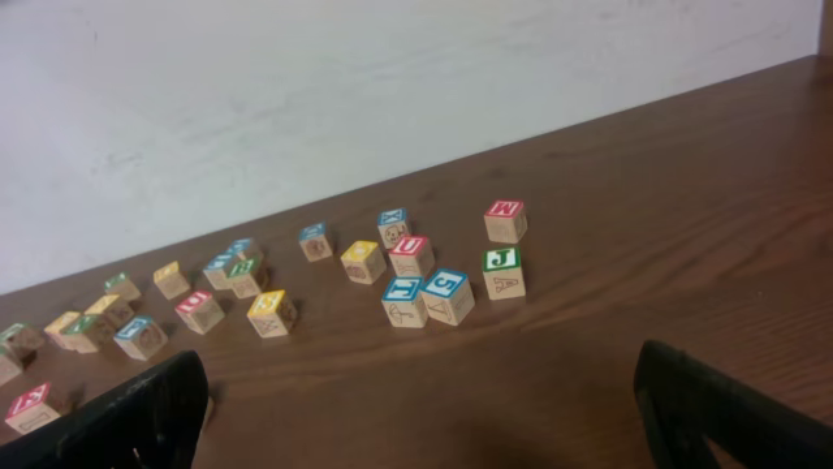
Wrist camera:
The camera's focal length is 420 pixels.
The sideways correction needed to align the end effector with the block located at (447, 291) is 0.026 metres right.
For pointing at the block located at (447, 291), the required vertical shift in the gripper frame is down.
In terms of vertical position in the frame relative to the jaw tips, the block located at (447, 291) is further up.
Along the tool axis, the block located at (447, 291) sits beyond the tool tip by 0.210 metres.
